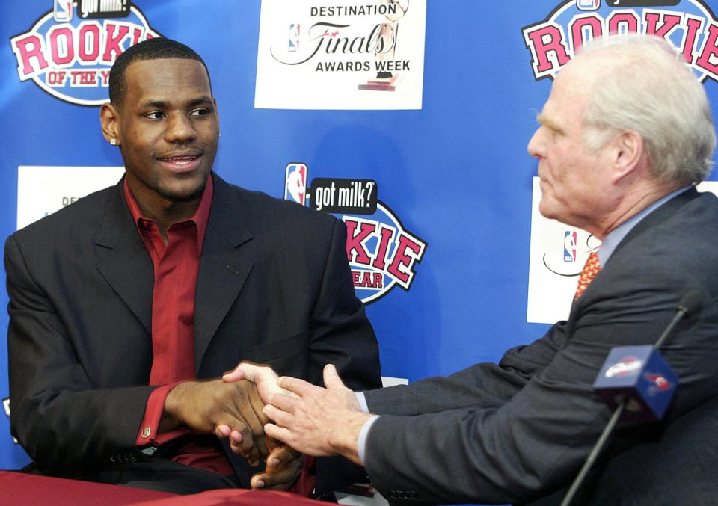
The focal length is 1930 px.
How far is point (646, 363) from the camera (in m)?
2.147
